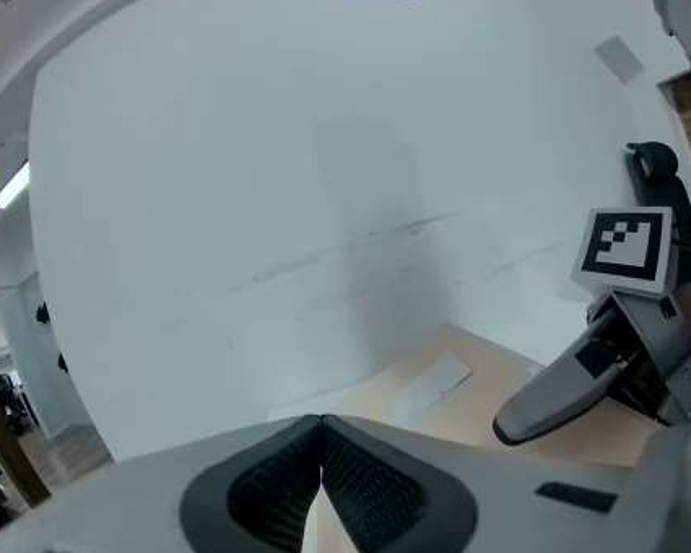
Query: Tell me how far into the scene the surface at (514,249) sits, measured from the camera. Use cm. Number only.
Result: 54.7
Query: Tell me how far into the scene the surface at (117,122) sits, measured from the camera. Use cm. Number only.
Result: 40.9
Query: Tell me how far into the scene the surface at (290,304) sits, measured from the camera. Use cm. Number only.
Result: 48.1
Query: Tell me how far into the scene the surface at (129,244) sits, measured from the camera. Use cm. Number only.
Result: 42.9
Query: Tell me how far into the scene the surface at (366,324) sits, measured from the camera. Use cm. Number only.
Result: 50.3
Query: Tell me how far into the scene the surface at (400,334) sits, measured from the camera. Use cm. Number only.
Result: 51.3
